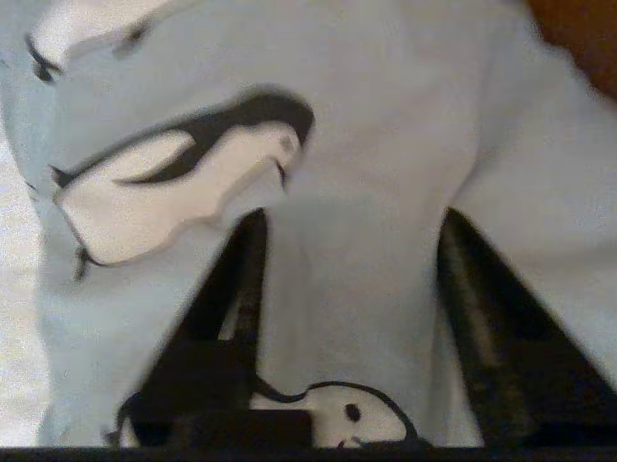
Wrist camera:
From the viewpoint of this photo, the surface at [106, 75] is 208 mm away.
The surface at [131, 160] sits 189 mm from the camera.
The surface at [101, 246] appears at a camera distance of 183 mm.
